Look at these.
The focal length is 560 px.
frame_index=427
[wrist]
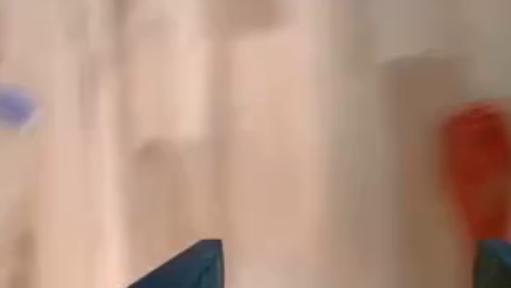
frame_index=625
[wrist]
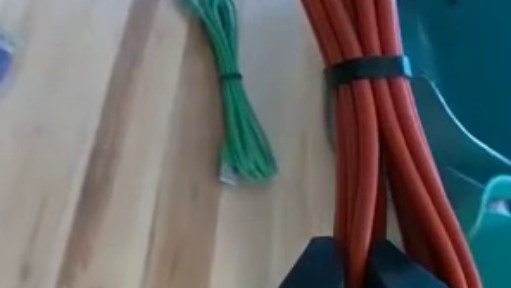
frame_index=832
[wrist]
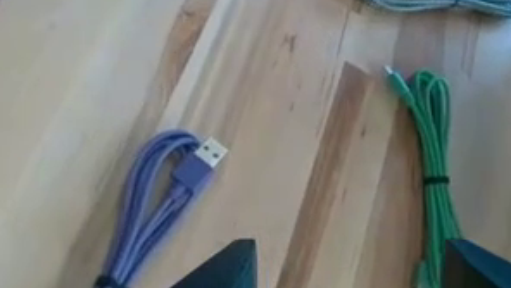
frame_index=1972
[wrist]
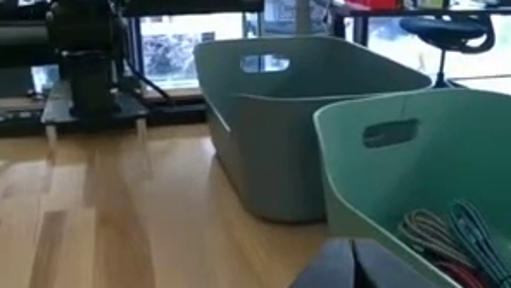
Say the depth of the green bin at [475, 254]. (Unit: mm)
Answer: 393 mm
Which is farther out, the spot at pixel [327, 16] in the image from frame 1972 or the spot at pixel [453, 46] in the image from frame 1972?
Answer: the spot at pixel [453, 46] in the image from frame 1972
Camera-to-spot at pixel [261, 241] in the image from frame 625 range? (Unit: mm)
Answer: 378 mm
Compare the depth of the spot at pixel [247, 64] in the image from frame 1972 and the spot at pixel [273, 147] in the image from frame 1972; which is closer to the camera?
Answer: the spot at pixel [273, 147] in the image from frame 1972
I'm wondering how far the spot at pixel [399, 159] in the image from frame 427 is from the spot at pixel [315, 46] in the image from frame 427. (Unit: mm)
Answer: 69 mm
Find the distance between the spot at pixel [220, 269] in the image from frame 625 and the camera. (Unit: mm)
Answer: 351 mm
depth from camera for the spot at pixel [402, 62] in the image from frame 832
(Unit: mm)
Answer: 377 mm
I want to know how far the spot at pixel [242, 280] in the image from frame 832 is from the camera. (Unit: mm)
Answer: 86 mm
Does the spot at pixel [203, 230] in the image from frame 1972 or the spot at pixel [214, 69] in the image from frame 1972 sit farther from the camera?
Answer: the spot at pixel [214, 69] in the image from frame 1972
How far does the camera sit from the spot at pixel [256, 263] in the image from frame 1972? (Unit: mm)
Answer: 438 mm
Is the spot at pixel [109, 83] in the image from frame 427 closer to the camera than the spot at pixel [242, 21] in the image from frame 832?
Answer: yes
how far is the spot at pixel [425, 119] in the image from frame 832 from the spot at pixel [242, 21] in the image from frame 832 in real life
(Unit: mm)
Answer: 131 mm
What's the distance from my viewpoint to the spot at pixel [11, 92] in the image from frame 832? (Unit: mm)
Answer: 265 mm
